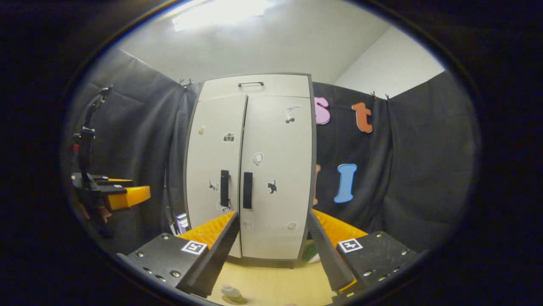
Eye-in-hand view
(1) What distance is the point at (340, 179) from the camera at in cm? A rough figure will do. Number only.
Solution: 81
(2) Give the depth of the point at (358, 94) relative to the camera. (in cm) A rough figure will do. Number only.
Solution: 82
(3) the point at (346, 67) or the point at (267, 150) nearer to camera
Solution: point at (267, 150)
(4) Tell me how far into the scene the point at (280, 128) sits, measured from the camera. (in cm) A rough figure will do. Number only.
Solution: 46
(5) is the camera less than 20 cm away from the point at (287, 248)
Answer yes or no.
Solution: no
